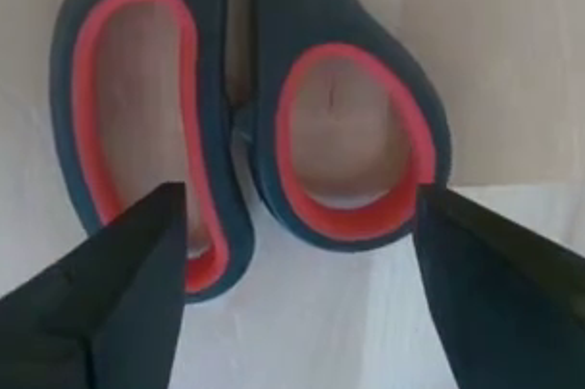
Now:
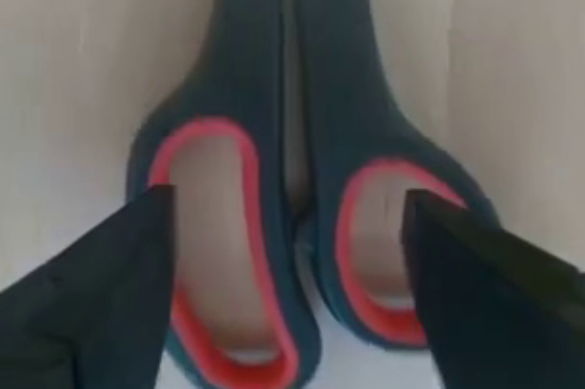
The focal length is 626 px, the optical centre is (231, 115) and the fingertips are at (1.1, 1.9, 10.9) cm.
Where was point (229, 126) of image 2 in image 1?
out of view
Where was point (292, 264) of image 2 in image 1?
[229, 156]
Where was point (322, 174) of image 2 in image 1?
[264, 55]
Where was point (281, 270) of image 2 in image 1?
[218, 164]
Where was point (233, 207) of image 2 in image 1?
[167, 84]
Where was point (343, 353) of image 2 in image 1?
[274, 246]
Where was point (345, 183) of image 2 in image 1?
[289, 68]
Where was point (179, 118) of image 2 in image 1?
out of view
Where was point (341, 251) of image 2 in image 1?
[281, 144]
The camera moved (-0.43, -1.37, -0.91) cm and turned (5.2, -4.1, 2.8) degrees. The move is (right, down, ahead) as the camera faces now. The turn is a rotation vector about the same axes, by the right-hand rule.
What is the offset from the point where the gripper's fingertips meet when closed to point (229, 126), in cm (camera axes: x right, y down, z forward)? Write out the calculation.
Same point in image 1: out of view, so can't triangulate
Estimated depth ~ 11.1 cm
Right of the camera = (x - centre x) * depth / focal length = (229 - 231) * 11.1 / 626 = 0.0 cm
Down from the camera = (y - centre y) * depth / focal length = (126 - 115) * 11.1 / 626 = 0.2 cm
From the fingertips = (right, down, depth) - fingertips = (0.0, 0.2, 11.1) - (1.1, 1.9, 10.9) = (-1.1, -1.7, 0.2) cm
Between the fingers? maybe
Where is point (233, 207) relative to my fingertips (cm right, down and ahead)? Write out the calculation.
Same point in image 1: (167, 84)
Lens distortion: small
Without the rotation = (167, 84) rotated by (-5.2, 4.1, -2.8) degrees = (212, 143)
Disparity in y = 143 - 207 = -64 px
Pixels from centre = 143 - 115 = 28 px
Depth = (focal length * move down - pixels from centre * move ahead) / disparity = (626 * (-1.37) - 28 * (-0.91)) / (-64) = (-857.62 - (-25.48)) / (-64) = -832.14 / (-64) = 13.0 cm
Right of the camera = (x - centre x) * depth / focal length = (233 - 231) * 13.0 / 626 = 0.0 cm
Down from the camera = (y - centre y) * depth / focal length = (207 - 115) * 13.0 / 626 = 1.9 cm
From the fingertips = (right, down, depth) - fingertips = (0.0, 1.9, 13.0) - (1.1, 1.9, 10.9) = (-1.1, 0.0, 2.1) cm
Between the fingers? no
